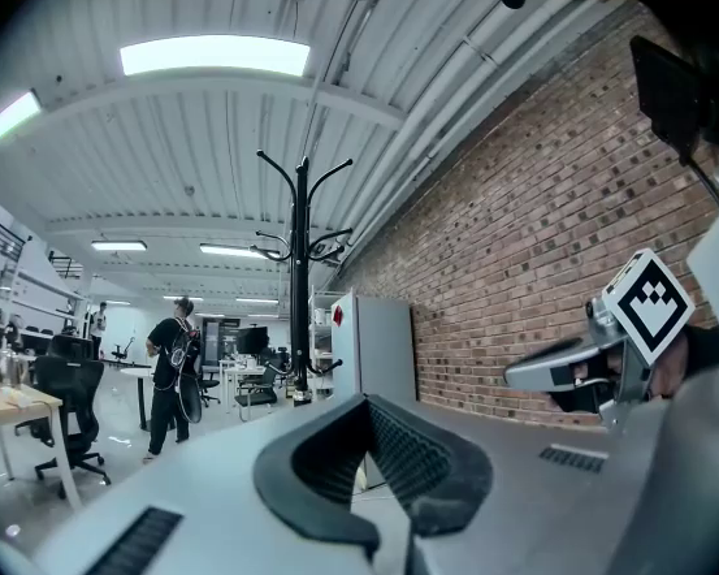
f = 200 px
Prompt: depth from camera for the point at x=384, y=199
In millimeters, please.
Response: 1959 millimeters

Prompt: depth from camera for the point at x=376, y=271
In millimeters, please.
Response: 2500 millimeters

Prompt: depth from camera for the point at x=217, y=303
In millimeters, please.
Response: 4129 millimeters

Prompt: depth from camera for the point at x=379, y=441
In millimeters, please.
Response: 84 millimeters

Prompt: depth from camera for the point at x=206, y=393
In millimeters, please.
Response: 3186 millimeters

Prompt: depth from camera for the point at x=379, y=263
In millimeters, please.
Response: 2437 millimeters

